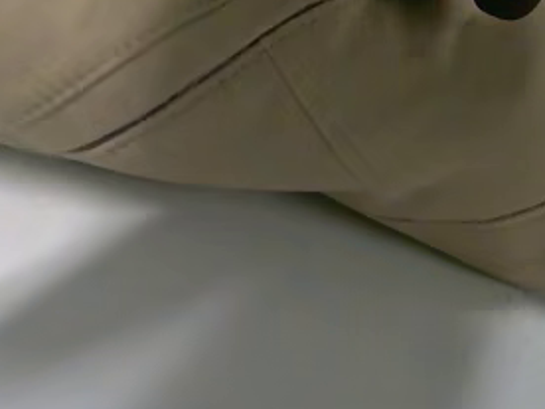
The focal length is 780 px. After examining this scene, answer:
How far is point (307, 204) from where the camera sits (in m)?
0.29

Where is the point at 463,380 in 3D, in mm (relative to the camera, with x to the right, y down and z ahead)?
(61, 57, 264)

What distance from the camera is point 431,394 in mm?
259

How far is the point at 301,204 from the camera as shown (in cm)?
28.8

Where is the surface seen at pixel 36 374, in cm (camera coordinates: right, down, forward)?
(-7.0, 5.1, 23.1)

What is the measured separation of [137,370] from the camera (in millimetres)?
239

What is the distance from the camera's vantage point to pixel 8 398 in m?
0.23

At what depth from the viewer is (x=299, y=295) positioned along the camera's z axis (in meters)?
0.27

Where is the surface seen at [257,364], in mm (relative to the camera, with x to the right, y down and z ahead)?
(-5, 50, 250)

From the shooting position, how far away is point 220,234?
27.3cm

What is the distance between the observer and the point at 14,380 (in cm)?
22.8

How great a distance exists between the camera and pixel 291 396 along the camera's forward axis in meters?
0.25
